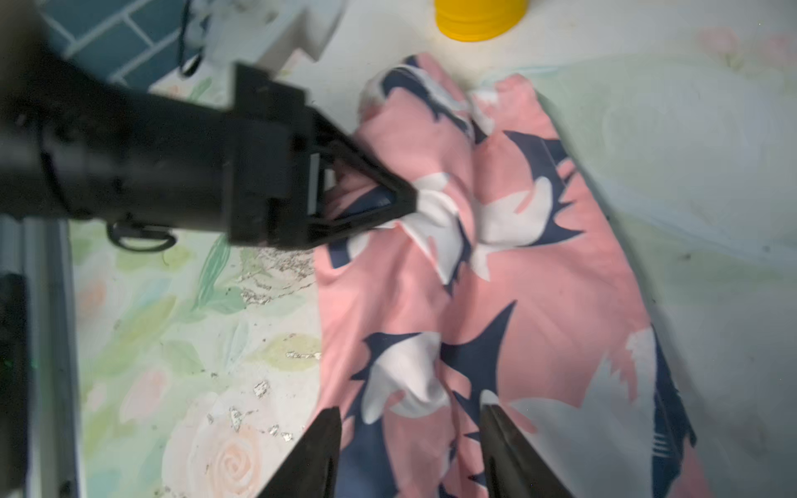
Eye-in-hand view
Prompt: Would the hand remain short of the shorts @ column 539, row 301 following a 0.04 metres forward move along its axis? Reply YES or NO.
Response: YES

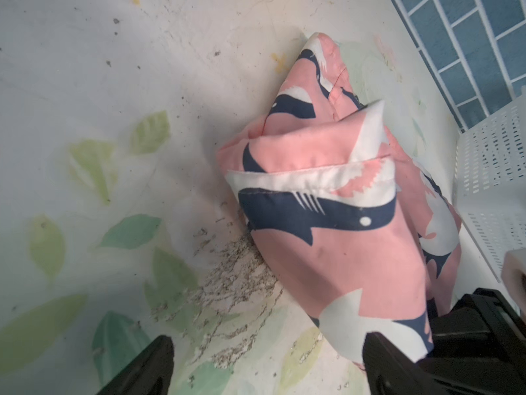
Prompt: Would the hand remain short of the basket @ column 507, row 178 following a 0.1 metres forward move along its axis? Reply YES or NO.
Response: YES

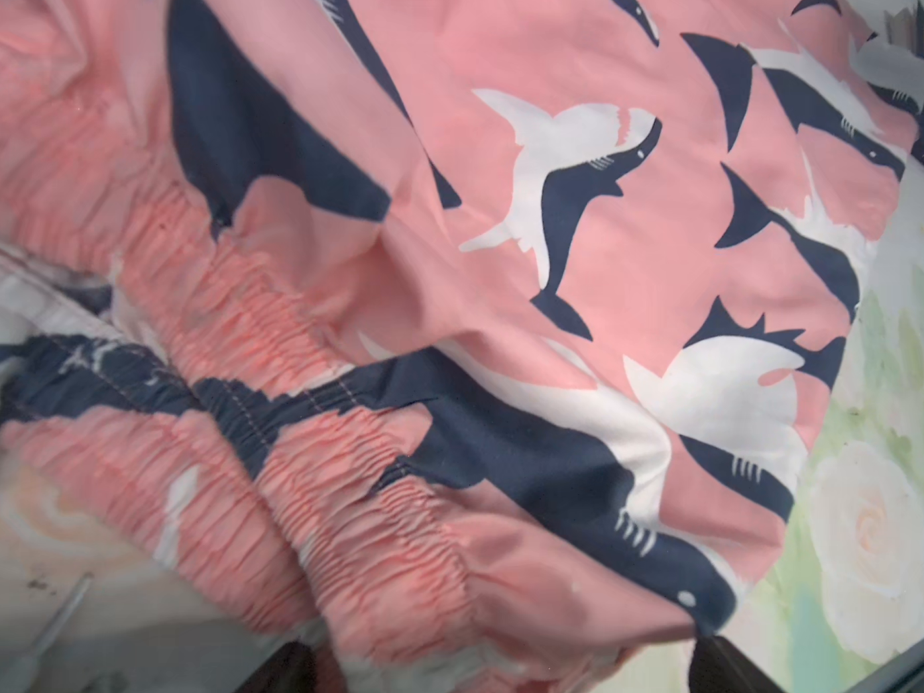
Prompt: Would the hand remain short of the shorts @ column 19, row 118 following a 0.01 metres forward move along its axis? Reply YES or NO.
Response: YES

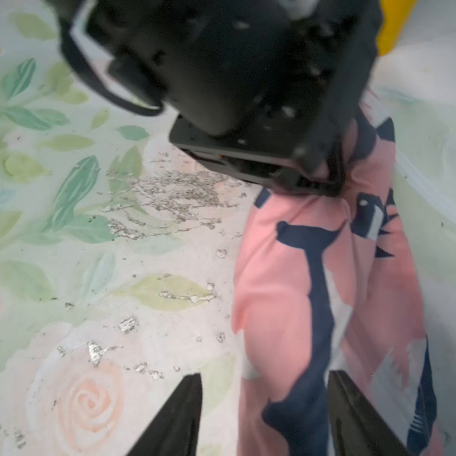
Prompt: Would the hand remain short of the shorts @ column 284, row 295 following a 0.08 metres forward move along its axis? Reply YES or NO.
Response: NO

